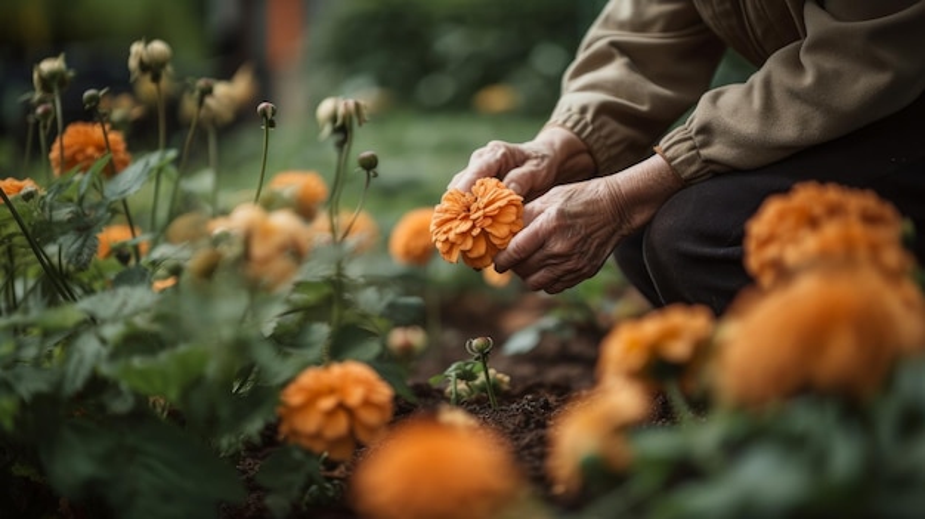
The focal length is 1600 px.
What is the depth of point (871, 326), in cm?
86.3
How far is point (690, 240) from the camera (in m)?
1.283
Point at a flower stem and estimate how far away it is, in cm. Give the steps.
Position in the image: (160, 150)
Edges: (154, 228), (160, 82)
Size in pixels = √((160 − 154)² + (228 − 82)²) = 146 px
True size ≈ 12.9 cm
Distance from the camera = focal length × true size ÷ size in pixels = 1600 × 12.9 ÷ 146 = 141.4 cm
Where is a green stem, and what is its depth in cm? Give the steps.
Position in the image: (124, 201)
Edges: (96, 110), (139, 263)
Size in pixels = √((139 − 96)² + (263 − 110)²) = 159 px
True size ≈ 13.6 cm
Distance from the camera = focal length × true size ÷ size in pixels = 1600 × 13.6 ÷ 159 = 136.9 cm
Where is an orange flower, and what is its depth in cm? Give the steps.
Position in the image: (823, 232)
Edges: (745, 237), (902, 228)
Size in pixels = √((902 − 745)² + (237 − 228)²) = 157 px
True size ≈ 9.3 cm
Distance from the camera = focal length × true size ÷ size in pixels = 1600 × 9.3 ÷ 157 = 94.8 cm
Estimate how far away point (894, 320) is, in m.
0.870
